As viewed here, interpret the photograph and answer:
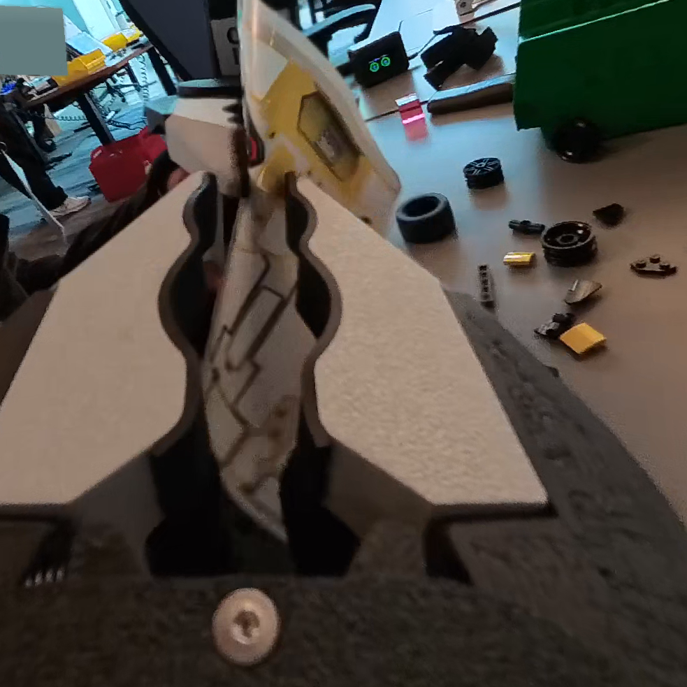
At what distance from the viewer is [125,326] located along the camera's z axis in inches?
3.32

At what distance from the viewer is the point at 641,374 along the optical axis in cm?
30.7

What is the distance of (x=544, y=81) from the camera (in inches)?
17.51

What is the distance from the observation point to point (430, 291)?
98mm

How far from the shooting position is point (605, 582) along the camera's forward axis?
67mm

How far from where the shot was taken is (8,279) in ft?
1.072

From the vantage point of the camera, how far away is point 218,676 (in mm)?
52

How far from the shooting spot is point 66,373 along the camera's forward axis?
0.076 meters

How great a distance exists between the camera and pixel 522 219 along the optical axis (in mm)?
436
